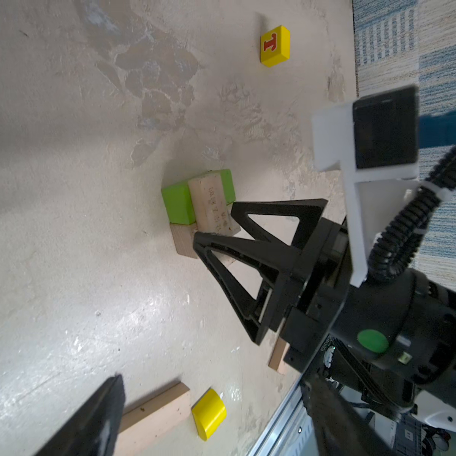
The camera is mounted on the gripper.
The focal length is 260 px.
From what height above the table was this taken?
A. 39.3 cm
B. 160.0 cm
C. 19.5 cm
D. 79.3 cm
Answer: C
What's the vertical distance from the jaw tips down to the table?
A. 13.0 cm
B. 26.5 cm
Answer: A
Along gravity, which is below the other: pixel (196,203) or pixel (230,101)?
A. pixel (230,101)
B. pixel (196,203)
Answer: A
